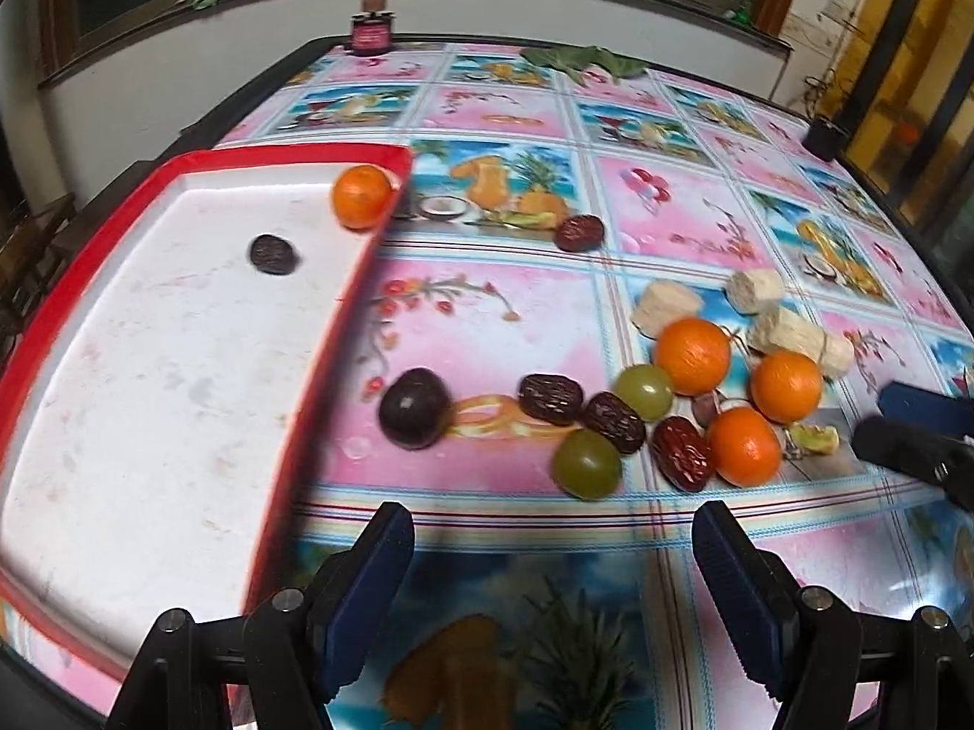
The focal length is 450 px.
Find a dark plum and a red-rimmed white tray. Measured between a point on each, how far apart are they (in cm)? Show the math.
Dark plum: pixel (415, 408), depth ≈ 15.0 cm
Red-rimmed white tray: pixel (175, 378), depth ≈ 15.1 cm
Offset in the image plane ≈ 12.5 cm
Depth offset = 15.1 − 15.0 = 0.1 cm
Straight-line distance = √(offset in the image plane² + depth offset²) = √(12.5² + 0.1²) = 12.5 cm
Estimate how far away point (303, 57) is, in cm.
43.0
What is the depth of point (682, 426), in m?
0.170
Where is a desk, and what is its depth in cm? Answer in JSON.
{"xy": [719, 217], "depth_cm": 30.8}
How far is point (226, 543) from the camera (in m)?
0.122
